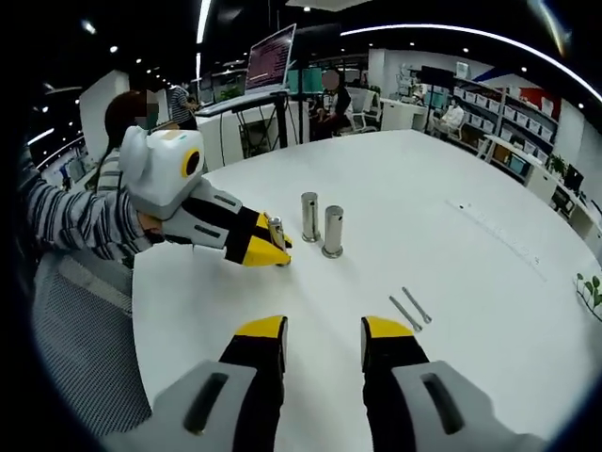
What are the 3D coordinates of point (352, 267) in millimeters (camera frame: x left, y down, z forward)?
(-46, 45, 232)

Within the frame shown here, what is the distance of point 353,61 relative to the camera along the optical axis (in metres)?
4.234

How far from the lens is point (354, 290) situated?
0.208m

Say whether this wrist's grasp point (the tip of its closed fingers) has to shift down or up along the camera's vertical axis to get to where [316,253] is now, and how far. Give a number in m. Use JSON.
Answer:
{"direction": "up", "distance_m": 0.032}

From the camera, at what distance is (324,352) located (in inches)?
6.21

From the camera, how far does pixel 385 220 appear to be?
29.8cm

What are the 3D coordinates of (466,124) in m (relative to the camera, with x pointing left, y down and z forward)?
(-3.718, -2.569, 3.257)

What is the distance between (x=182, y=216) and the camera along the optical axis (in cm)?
15.5

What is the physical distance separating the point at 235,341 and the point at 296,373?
10.0 centimetres

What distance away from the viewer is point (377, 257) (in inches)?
9.57

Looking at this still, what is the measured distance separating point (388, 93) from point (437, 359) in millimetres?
6259

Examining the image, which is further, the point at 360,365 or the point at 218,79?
the point at 218,79

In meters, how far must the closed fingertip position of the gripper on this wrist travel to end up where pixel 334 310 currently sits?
0.071

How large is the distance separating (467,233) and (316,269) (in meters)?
0.271

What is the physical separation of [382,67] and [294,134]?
481.2 cm

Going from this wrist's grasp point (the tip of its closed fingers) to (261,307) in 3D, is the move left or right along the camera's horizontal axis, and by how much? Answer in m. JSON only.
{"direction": "left", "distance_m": 0.059}

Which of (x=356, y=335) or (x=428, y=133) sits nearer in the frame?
(x=356, y=335)

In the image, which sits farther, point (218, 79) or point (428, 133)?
point (218, 79)

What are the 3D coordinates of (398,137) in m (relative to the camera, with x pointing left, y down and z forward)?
(-0.347, -0.377, 0.701)

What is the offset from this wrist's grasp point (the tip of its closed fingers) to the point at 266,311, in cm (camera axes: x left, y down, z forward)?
(5.2, 2.2, 6.6)

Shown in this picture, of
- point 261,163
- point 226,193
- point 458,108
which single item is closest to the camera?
point 226,193

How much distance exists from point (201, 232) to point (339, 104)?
2.340 metres

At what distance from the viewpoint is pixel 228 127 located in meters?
1.542

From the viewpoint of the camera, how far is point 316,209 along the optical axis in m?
0.242

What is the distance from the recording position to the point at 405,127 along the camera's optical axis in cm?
288.2

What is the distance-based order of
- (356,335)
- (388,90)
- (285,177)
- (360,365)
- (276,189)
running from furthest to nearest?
(388,90) > (285,177) > (276,189) > (356,335) > (360,365)

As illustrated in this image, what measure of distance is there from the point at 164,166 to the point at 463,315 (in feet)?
1.076
